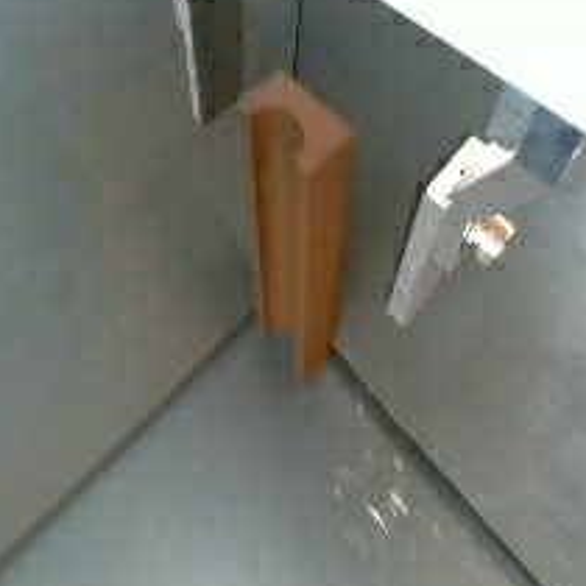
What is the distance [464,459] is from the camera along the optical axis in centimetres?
26.1

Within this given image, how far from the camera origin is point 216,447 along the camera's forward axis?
284 mm

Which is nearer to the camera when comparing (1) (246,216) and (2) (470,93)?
(2) (470,93)

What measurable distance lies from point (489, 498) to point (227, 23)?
0.772ft

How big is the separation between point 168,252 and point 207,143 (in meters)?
0.061

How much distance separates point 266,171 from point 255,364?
12.2 centimetres

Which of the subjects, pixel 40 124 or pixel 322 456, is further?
pixel 322 456

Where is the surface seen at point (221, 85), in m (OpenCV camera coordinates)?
(-0.022, -0.048, 0.133)

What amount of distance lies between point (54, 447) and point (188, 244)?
123 millimetres

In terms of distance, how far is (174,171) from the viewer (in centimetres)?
28.1

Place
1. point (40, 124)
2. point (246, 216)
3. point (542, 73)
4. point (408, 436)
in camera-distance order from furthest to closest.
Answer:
1. point (246, 216)
2. point (408, 436)
3. point (40, 124)
4. point (542, 73)

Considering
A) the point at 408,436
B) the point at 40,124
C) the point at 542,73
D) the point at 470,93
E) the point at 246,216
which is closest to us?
the point at 542,73

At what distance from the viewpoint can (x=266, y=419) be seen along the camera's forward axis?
11.52 inches

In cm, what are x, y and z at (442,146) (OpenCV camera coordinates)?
(9.1, -6.7, 26.8)

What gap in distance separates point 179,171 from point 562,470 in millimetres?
256

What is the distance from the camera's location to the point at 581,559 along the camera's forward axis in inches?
9.19

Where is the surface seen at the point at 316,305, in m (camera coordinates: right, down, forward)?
(0.013, 0.005, 0.253)

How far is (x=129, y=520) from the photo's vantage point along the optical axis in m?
0.264

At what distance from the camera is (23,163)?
0.236 metres

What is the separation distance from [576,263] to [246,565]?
219mm

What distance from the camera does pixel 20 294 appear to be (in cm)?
24.0

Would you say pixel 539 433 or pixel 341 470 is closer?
pixel 539 433

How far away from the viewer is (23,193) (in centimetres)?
23.7
